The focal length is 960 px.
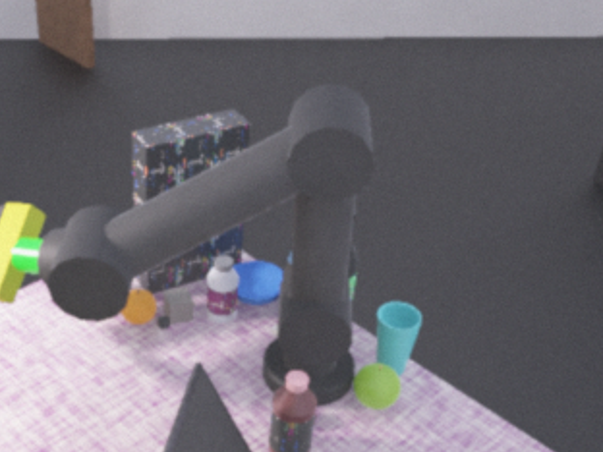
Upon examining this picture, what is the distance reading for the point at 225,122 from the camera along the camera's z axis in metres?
1.56

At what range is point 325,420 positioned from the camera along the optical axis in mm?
1450

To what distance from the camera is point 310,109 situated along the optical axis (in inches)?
49.50

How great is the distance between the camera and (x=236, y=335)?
158.9cm

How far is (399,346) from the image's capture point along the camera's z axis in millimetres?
1494

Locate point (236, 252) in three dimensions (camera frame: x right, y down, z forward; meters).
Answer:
(-0.116, 0.047, 1.709)

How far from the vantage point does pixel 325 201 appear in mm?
1286

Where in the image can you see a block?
[178, 306]

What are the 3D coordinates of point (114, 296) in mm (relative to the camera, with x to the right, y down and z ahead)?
(-243, 92, 1233)

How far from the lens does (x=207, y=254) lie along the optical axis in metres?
1.67

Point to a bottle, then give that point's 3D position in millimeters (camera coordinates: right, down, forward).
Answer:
(292,420), at (-12, 268, 1318)

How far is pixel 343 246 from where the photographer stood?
134.2cm
